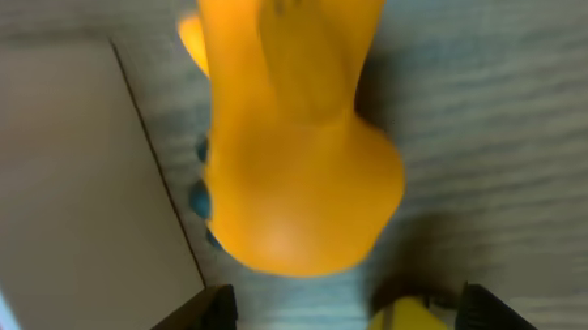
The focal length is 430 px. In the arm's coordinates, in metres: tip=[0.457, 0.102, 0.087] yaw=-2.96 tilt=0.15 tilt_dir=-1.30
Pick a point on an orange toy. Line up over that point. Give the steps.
Orange toy: at (303, 167)
Where the gripper would land: (340, 233)
Error right in the picture ≈ -0.011 m
Error up in the picture ≈ 0.022 m
Picture right, in the arm's axes = (cos(yaw), sin(yaw)) = (cos(-2.96), sin(-2.96)) = (-0.984, -0.181)
Picture up, in the arm's axes = (-sin(yaw), cos(yaw)) = (0.181, -0.984)
Move = error right * picture right + error up * picture up = -0.011 * (-0.984, -0.181) + 0.022 * (0.181, -0.984) = (0.015, -0.020) m
New position = tip + move = (0.457, 0.102) + (0.015, -0.020) = (0.472, 0.082) m
Distance to move = sqrt(0.015^2 + (-0.020)^2) = 0.025 m
Lined up before the move (within 0.02 m)? 0.025 >= 0.02, so no
